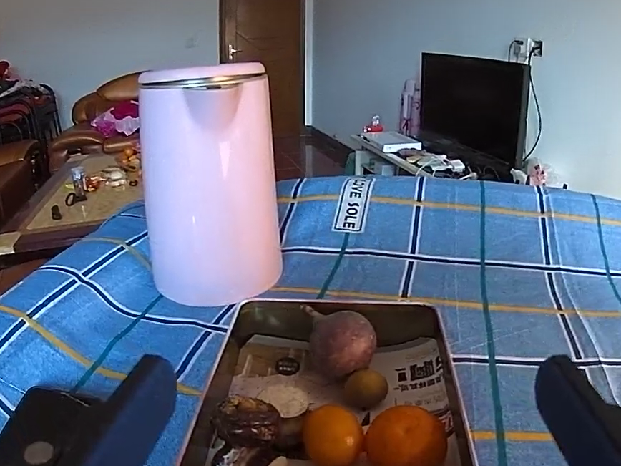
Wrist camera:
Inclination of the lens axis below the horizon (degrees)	25 deg
